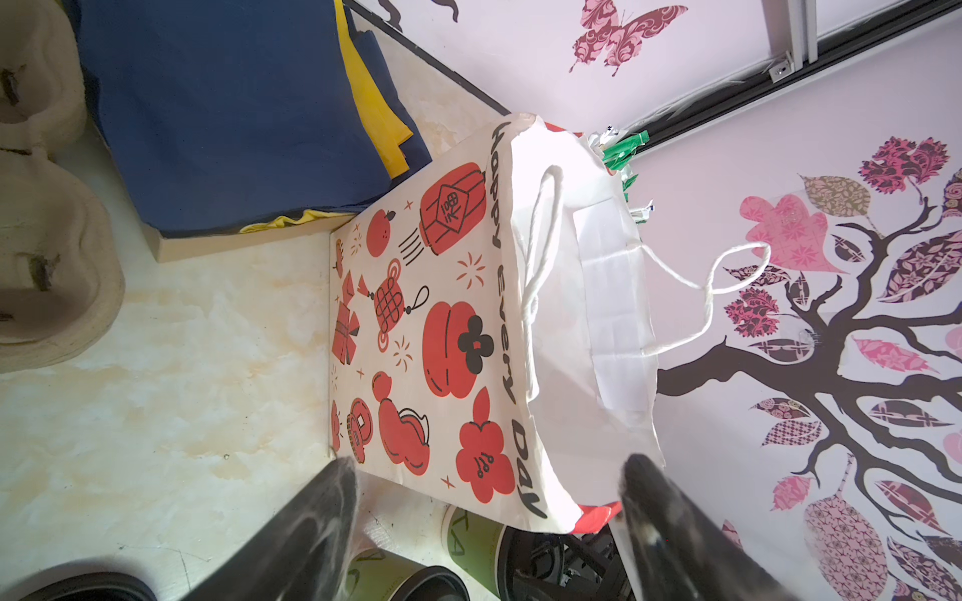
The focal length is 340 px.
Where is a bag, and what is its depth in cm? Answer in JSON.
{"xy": [496, 364], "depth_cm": 17.6}
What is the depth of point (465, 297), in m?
0.198
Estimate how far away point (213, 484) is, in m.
0.256
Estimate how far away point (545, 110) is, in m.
0.709
